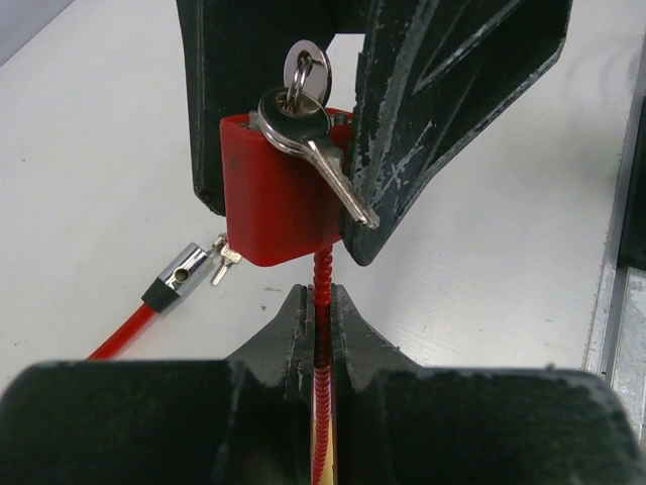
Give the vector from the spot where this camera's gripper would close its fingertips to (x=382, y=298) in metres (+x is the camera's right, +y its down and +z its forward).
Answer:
(0.046, 0.023, 0.164)

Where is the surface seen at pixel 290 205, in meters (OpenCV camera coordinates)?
(-0.007, -0.009, 0.087)

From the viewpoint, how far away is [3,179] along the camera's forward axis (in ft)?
1.34

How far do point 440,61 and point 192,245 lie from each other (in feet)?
0.91

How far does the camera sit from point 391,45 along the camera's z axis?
2.78 inches

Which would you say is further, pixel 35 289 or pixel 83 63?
pixel 83 63

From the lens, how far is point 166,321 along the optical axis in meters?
0.32

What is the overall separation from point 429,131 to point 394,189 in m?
0.02

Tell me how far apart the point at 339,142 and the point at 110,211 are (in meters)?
0.36

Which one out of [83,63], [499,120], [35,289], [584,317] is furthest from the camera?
[83,63]

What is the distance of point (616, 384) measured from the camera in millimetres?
272

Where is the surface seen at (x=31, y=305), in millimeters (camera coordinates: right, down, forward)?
(-253, 51, 340)

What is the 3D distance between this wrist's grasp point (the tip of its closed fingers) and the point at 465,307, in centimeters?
19.1

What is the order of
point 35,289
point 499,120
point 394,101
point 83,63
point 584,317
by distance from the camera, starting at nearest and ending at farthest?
1. point 394,101
2. point 584,317
3. point 35,289
4. point 499,120
5. point 83,63

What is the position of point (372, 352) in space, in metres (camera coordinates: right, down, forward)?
(0.010, 0.022, 0.084)

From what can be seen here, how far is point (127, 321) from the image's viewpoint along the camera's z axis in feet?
1.02

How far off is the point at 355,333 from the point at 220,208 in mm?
52

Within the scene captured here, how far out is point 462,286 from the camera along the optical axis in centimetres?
31.1

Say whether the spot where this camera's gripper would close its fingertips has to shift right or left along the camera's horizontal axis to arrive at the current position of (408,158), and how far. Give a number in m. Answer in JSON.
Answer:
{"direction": "right", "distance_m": 0.018}

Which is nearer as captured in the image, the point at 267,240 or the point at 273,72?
the point at 267,240

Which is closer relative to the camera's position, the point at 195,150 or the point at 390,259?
the point at 195,150

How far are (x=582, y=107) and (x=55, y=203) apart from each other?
52.7 centimetres

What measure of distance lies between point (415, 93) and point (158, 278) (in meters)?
0.28

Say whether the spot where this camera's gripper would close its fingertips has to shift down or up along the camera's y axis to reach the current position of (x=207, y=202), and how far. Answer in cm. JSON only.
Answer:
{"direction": "up", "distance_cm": 3.0}

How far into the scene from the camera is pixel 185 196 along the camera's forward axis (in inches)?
14.83

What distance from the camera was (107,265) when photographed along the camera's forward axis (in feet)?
1.15

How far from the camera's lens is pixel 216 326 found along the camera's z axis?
1.036 ft
